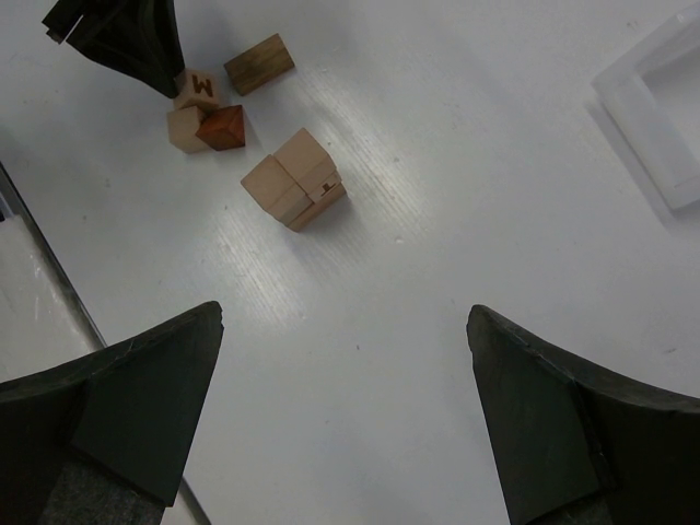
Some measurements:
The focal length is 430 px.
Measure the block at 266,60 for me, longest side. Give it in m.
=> Roughly 0.06 meters.
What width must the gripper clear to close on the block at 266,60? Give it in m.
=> Roughly 0.03 meters.
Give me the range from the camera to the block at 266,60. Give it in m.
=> Roughly 0.39 meters.
